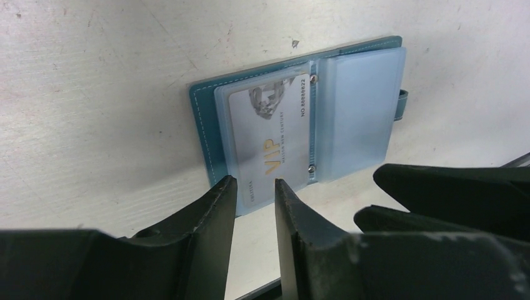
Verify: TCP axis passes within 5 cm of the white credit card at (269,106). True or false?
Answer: True.
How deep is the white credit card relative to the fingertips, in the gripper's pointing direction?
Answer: 4.4 cm.
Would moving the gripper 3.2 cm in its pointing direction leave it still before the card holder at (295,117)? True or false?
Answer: True.
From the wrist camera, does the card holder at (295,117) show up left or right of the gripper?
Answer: Right.
